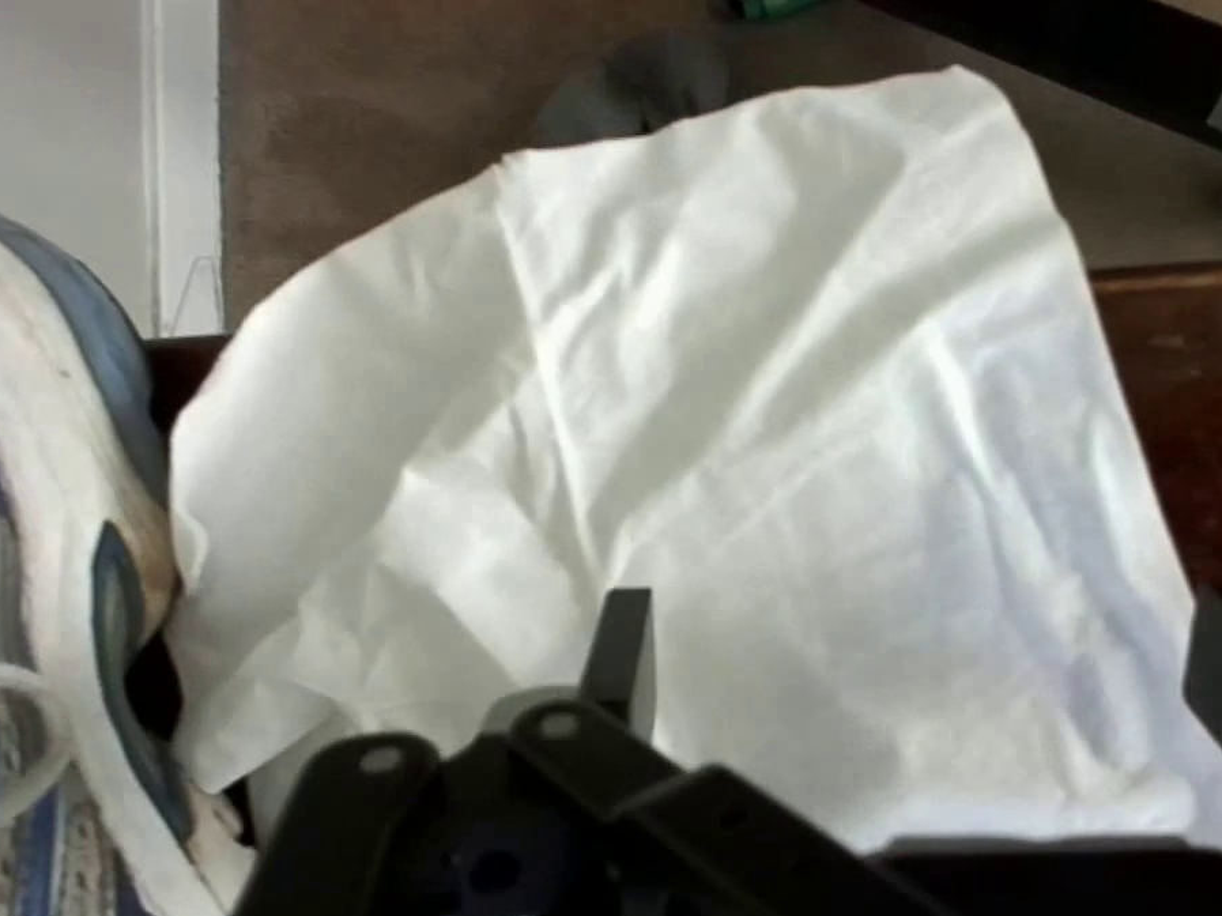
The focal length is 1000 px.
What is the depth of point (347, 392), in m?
0.20
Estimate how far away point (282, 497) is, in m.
0.20
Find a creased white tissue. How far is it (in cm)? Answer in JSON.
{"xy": [815, 436], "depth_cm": 18.1}
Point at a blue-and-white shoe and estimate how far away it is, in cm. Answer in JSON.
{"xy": [74, 600], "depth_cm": 18.3}
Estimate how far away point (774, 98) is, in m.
0.20
